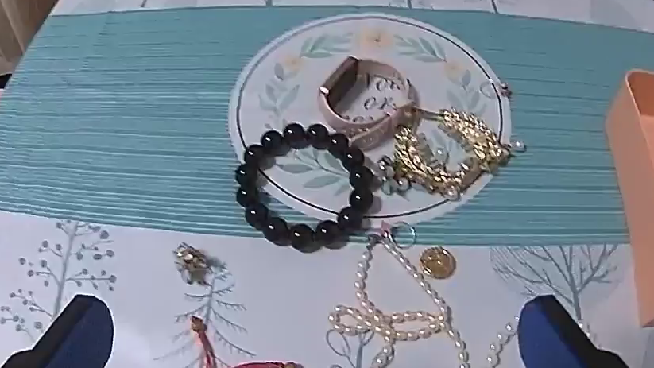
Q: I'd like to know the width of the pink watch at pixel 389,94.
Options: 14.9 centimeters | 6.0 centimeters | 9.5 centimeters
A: 6.0 centimeters
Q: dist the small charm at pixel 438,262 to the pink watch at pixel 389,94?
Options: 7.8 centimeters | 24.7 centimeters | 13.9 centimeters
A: 13.9 centimeters
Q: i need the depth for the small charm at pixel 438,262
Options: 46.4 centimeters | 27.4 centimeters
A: 27.4 centimeters
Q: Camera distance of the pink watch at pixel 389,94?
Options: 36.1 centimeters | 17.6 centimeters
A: 36.1 centimeters
